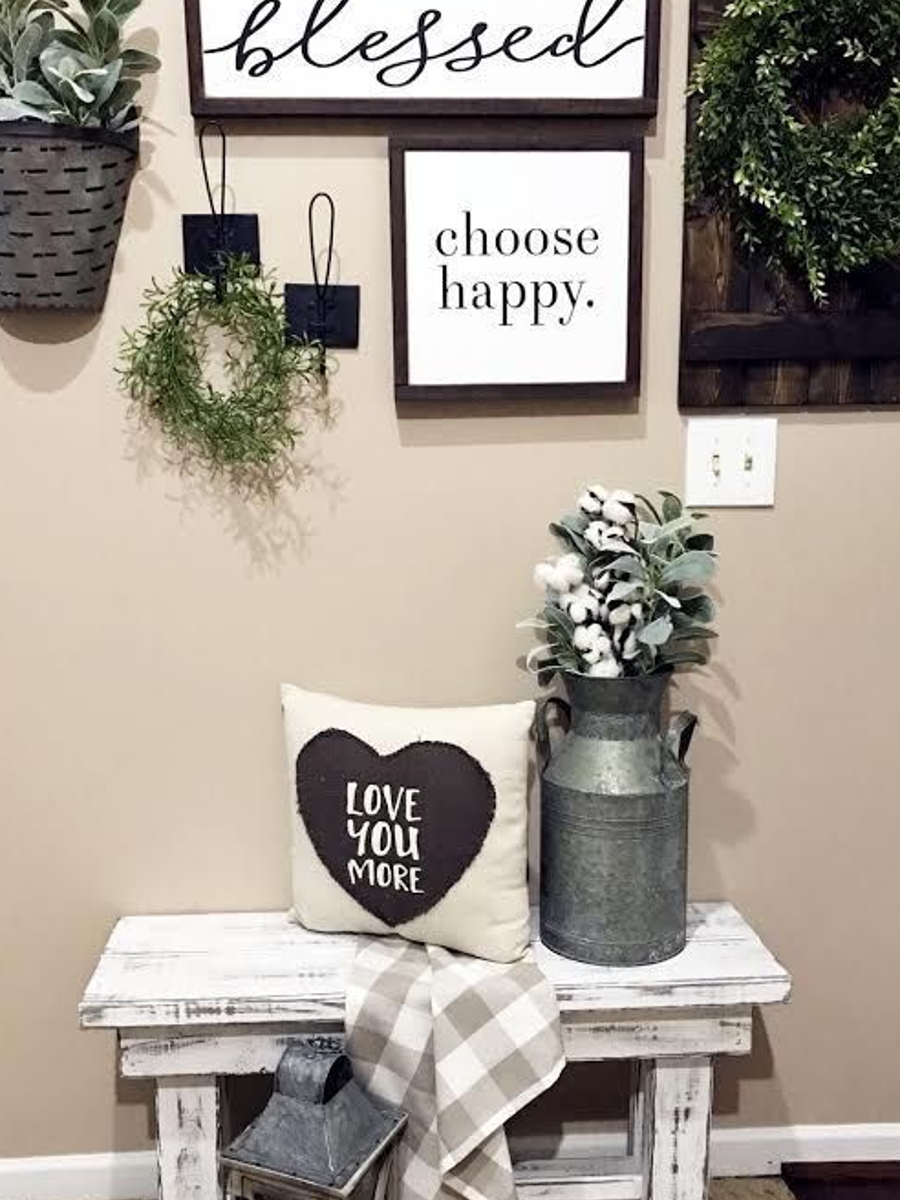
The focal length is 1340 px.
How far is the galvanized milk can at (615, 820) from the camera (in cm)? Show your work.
Edges: (617, 678), (611, 967)
Real size: about 37.2 cm
Size in pixels = sqrt((617 - 611)^2 + (967 - 678)^2) = 289 px
Distance = focal length * real size / size in pixels = 1340 * 37.2 / 289 = 172.5 cm
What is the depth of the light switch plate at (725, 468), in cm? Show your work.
Edges: (684, 461), (777, 461)
Real size: about 12.7 cm
Size in pixels = 777 - 684 = 93 px
Distance = focal length * real size / size in pixels = 1340 * 12.7 / 93 = 183.0 cm
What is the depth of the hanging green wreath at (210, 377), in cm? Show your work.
Edges: (234, 260), (235, 487)
Real size: about 29.5 cm
Size in pixels = sqrt((235 - 234)^2 + (487 - 260)^2) = 227 px
Distance = focal length * real size / size in pixels = 1340 * 29.5 / 227 = 174.1 cm
